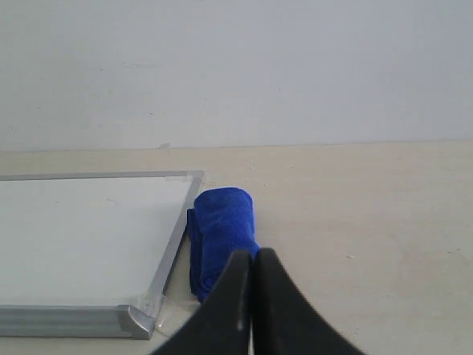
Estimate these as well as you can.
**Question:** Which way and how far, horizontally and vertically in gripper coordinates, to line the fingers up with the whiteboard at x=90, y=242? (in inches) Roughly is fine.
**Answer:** It's 7 inches to the left and 6 inches down in the gripper's frame.

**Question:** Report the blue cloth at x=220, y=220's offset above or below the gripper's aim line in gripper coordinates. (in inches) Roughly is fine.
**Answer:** Move the gripper 4 inches down.

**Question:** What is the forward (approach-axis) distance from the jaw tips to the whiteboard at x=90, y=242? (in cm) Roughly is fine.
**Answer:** Around 30 centimetres forward.

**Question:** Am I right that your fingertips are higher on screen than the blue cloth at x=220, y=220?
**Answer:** No.

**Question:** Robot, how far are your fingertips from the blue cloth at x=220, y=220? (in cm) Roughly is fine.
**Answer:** I estimate 28 centimetres.

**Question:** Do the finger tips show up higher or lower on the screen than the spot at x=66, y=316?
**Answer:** The finger tips are higher in the picture.

